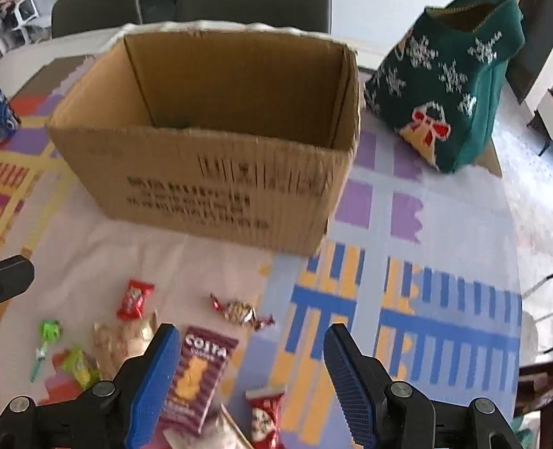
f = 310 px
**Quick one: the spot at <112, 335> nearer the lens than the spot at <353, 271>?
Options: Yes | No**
Yes

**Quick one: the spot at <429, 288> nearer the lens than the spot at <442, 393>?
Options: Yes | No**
No

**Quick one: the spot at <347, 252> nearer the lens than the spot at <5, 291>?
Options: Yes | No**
No

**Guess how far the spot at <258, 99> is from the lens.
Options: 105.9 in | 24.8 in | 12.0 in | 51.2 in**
12.0 in

